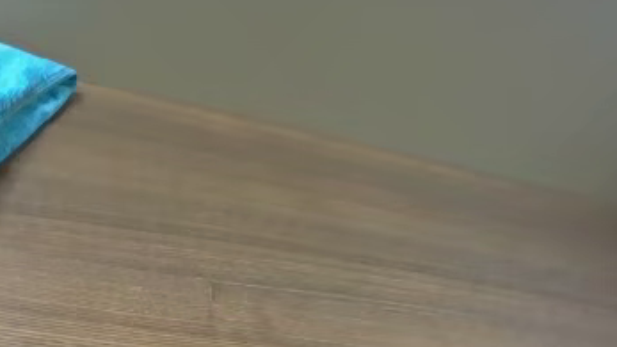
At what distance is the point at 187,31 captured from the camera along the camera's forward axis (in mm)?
565

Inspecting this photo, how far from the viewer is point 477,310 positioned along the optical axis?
1.531 feet

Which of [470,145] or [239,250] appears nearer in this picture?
[239,250]

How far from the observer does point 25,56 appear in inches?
19.24

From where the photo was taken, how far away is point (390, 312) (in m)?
0.42

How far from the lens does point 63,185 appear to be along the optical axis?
16.13 inches

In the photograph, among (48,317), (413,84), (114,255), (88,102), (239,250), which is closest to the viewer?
(48,317)

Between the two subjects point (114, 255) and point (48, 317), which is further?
point (114, 255)

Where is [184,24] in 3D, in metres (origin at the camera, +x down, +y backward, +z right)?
(-0.147, -0.560, -0.123)

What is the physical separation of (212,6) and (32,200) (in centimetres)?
26.8

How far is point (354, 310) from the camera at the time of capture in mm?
410

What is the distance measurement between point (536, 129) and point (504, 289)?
0.27m

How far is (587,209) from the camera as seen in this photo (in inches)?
29.39

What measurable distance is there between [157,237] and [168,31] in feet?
0.82

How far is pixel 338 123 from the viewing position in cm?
65.3

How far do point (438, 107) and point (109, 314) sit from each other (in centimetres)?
45.6

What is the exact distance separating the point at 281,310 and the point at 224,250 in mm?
65

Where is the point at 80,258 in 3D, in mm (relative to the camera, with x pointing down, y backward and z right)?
(54, -353, -145)

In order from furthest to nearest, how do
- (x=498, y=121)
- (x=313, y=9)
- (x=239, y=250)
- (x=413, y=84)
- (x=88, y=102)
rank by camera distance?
(x=498, y=121)
(x=413, y=84)
(x=313, y=9)
(x=88, y=102)
(x=239, y=250)

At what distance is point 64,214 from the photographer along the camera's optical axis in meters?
0.39

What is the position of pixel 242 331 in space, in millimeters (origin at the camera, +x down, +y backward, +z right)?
(97, -352, -41)

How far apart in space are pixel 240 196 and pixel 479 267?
22.0 centimetres

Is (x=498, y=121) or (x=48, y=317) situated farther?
(x=498, y=121)
